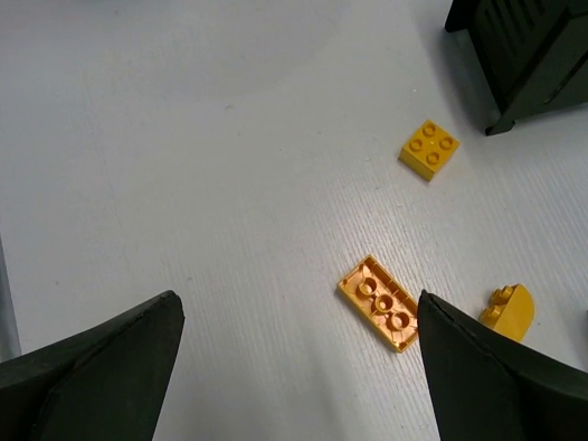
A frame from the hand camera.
(1) To bring the yellow rounded lego @ (508,311) horizontally closer to the upside-down orange plate lego @ (381,303), is moving it rightward in the image the wrong way?
a. yes
b. no
Solution: a
(2) Turning the picture 90 degrees clockwise into portrait, which half would hold the yellow square lego @ (430,149), the bottom or top?
a. bottom
b. top
Solution: a
(3) Sliding the camera sideways to centre the yellow square lego @ (430,149), which way should it move, left or right?
a. left
b. right
Solution: b
(4) Sweeping your gaze from the left side of the picture, which of the yellow rounded lego @ (508,311) or the upside-down orange plate lego @ (381,303) would you notice later?
a. the yellow rounded lego
b. the upside-down orange plate lego
Solution: a
